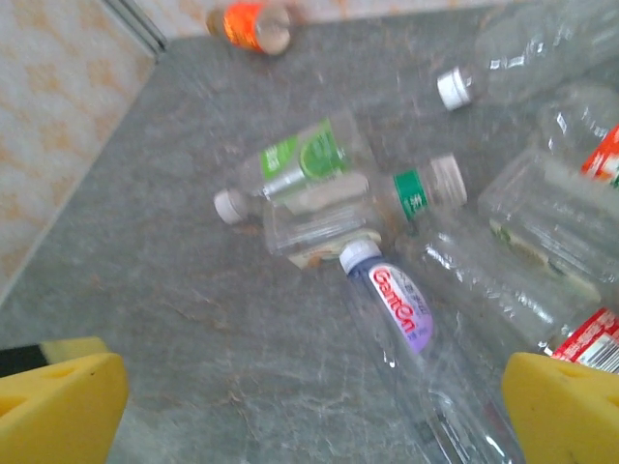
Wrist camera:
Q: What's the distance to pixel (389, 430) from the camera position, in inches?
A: 10.4
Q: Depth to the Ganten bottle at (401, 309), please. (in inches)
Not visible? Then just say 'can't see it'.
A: 9.6
